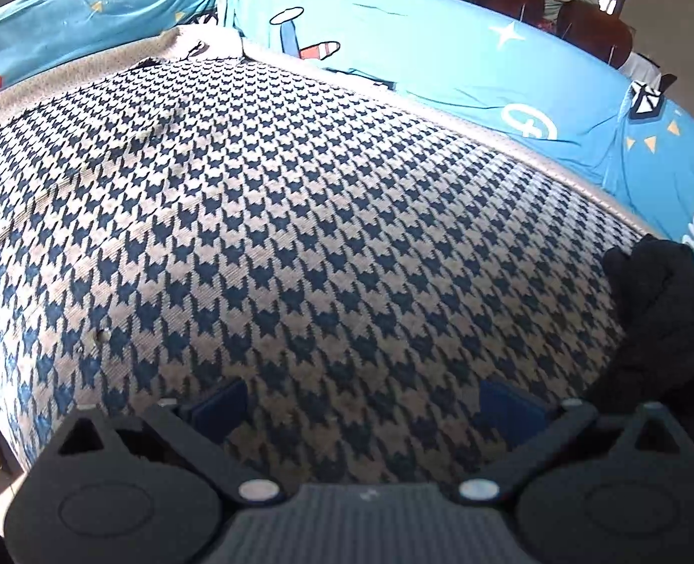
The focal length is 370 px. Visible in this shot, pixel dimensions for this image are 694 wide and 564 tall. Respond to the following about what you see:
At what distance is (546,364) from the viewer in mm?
204

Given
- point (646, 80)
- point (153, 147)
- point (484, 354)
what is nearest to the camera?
point (484, 354)

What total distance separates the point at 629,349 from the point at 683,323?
4.6cm

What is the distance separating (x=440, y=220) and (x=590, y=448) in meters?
0.23

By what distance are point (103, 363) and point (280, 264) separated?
0.12 metres

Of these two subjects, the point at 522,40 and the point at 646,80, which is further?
the point at 646,80

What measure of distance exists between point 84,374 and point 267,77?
0.44 m

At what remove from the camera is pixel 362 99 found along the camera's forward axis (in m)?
0.44

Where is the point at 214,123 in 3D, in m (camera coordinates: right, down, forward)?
(-0.132, -0.156, 0.329)

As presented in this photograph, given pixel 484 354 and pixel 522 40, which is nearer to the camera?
pixel 484 354

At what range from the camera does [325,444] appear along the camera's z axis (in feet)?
0.49

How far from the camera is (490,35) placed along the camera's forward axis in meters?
0.39

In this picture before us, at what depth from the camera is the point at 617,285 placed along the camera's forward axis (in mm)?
250

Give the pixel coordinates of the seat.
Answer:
(261, 223)

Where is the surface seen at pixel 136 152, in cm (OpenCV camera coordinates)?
(-18.3, -11.2, 27.3)

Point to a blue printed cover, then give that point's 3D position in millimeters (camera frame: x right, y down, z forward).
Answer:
(461, 62), at (147, -293, 417)

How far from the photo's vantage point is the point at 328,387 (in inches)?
6.72

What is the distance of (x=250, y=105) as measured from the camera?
372 millimetres

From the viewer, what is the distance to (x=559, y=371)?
0.20 meters
